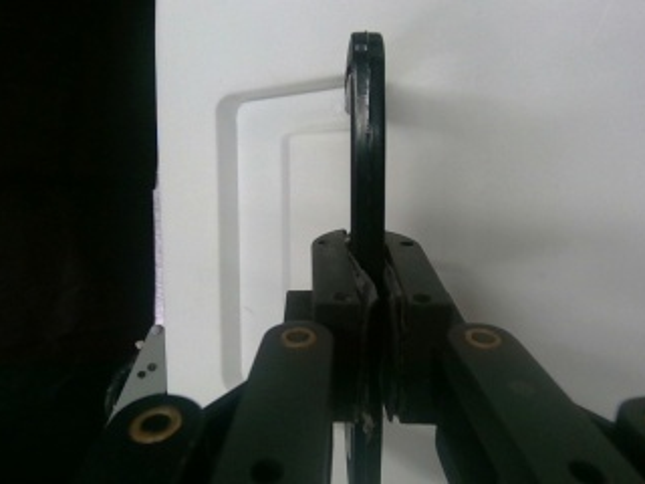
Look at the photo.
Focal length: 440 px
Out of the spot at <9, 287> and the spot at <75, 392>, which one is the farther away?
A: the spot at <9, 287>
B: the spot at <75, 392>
B: the spot at <75, 392>
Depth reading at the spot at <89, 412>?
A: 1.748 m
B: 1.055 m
B: 1.055 m
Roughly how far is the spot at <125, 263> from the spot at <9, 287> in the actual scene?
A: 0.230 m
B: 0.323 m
A: 0.230 m
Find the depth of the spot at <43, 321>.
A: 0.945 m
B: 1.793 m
A: 0.945 m
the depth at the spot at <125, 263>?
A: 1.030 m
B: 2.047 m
A: 1.030 m
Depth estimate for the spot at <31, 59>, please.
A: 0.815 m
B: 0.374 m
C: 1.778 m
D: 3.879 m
A: 0.815 m
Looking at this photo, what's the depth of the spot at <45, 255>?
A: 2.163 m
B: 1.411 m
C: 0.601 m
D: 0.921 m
D: 0.921 m
